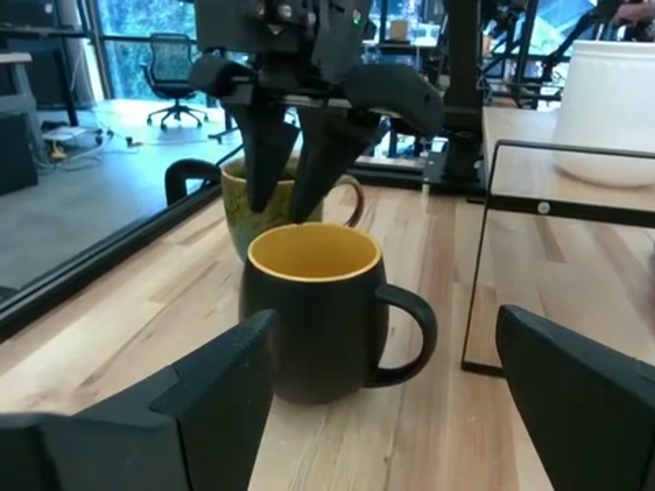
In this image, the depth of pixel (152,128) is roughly 463 cm.
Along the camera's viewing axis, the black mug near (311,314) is 27 cm out.
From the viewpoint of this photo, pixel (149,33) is 467 cm away.
